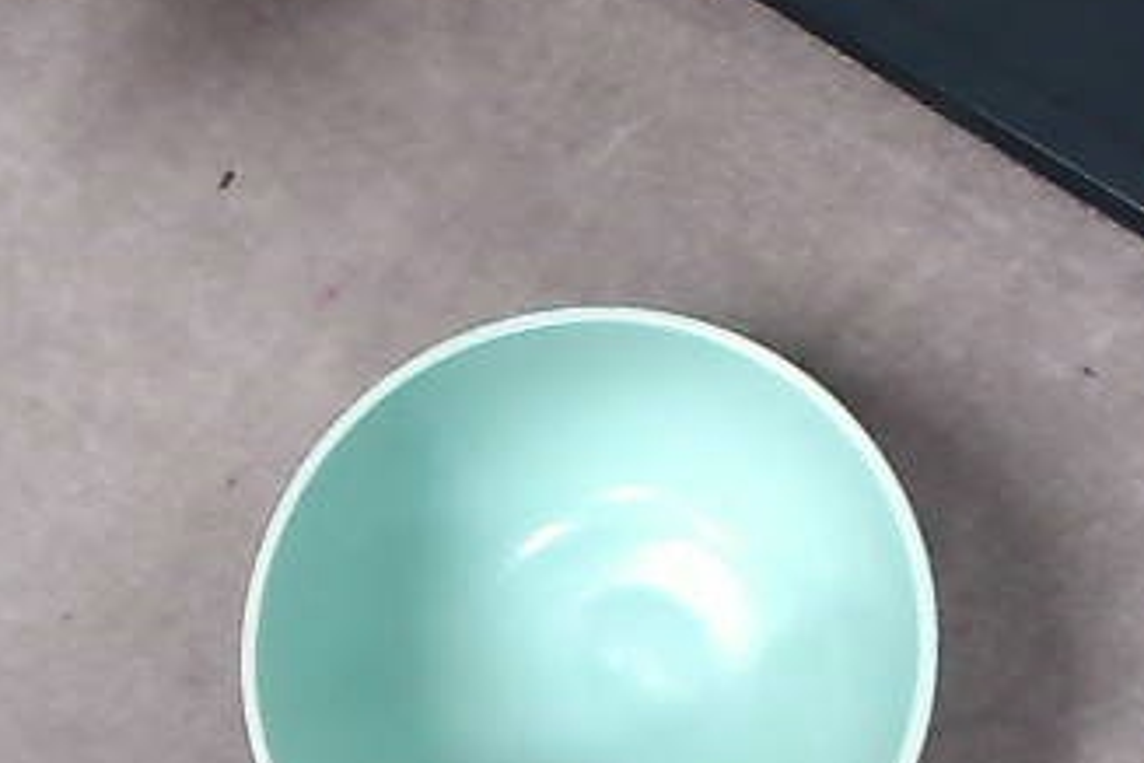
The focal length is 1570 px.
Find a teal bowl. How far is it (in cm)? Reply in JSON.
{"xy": [592, 579], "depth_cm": 31.1}
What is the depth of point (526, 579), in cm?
31.3
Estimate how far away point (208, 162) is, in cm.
38.6
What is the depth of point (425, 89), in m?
0.371
